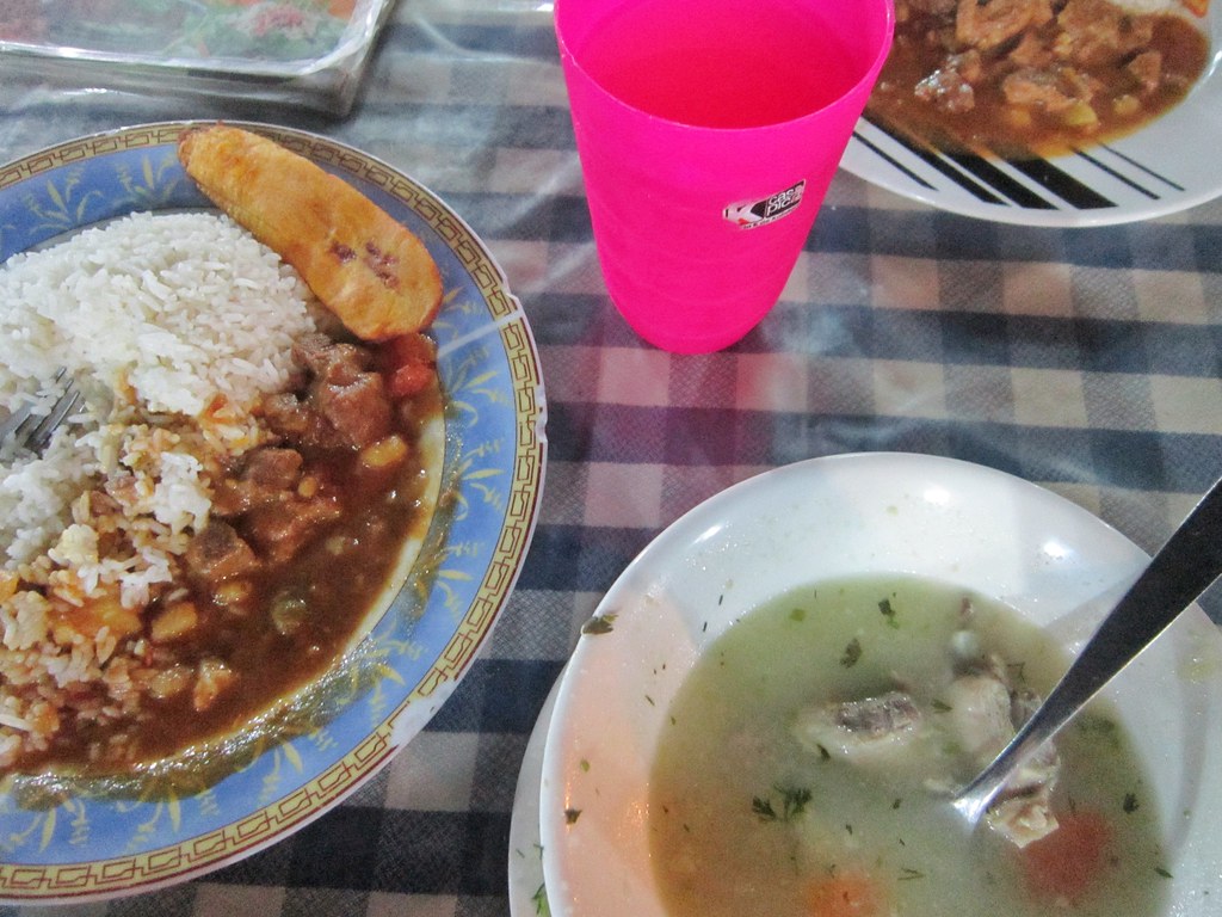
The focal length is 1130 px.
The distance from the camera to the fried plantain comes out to 0.382 metres.
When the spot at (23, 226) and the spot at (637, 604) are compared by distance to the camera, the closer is the spot at (637, 604).
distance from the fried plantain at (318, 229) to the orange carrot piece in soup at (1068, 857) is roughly 0.298 metres
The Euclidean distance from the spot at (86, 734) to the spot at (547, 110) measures 0.286 metres.
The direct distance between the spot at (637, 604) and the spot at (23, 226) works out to 0.260 metres.
